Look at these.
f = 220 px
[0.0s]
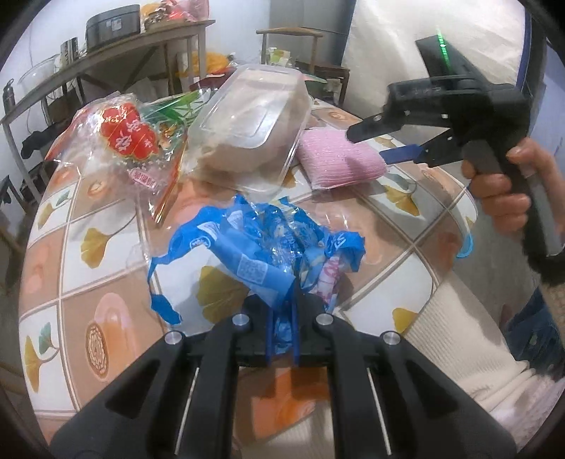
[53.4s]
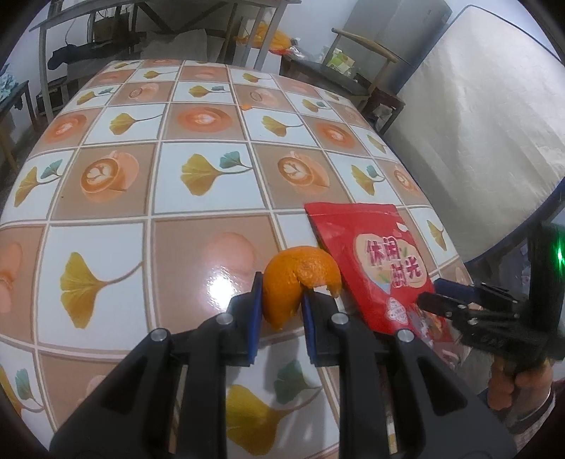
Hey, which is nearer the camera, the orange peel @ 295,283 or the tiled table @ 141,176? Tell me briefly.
The nearer one is the orange peel.
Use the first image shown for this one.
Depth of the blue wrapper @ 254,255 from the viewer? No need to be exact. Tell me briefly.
The camera is 9 cm from the blue wrapper @ 254,255.
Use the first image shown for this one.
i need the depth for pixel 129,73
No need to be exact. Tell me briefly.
The camera is 104 cm from pixel 129,73.
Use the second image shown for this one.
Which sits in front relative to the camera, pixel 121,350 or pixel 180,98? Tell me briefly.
The nearer one is pixel 121,350.
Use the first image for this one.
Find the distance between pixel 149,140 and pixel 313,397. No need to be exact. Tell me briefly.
I get 24 cm.
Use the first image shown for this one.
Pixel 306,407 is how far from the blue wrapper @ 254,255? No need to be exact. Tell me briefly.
Straight line: 9 cm.
